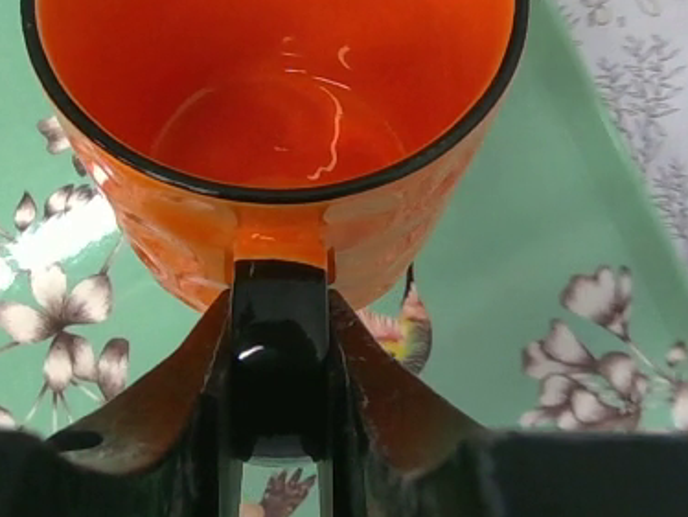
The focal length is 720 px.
Operator: How far into the scene is the point at (604, 422), counting from the camera, in centimeters?
Robot: Estimated at 31.3 cm.
Operator: i need the depth for the point at (482, 96)
In centimeters, please.
Robot: 12.1 cm, roughly.
Operator: Camera distance of the point at (273, 214), in centimeters?
Robot: The depth is 11.7 cm.
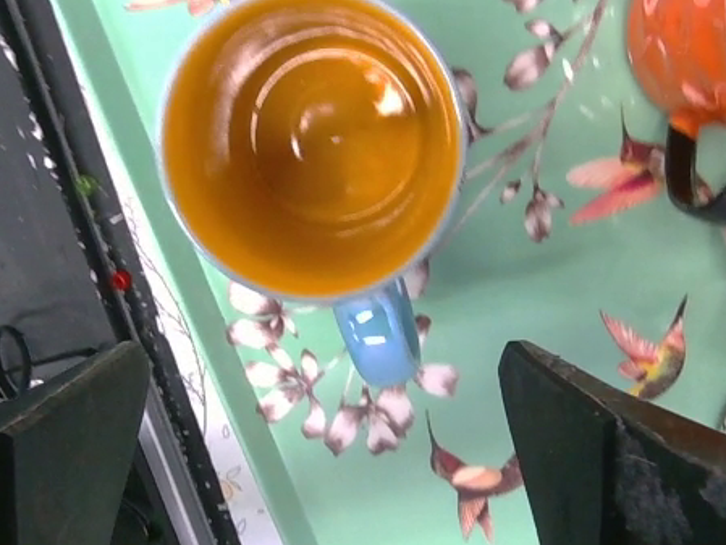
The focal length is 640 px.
Operator: How far into the scene is the point at (699, 348), counting from the camera, in centimeters?
Robot: Estimated at 30.3 cm.
Operator: i need the depth for the point at (31, 524)
In centimeters, please.
Robot: 9.0 cm, roughly.
Operator: Camera distance of the point at (317, 107), in centimeters?
Robot: The depth is 26.9 cm.
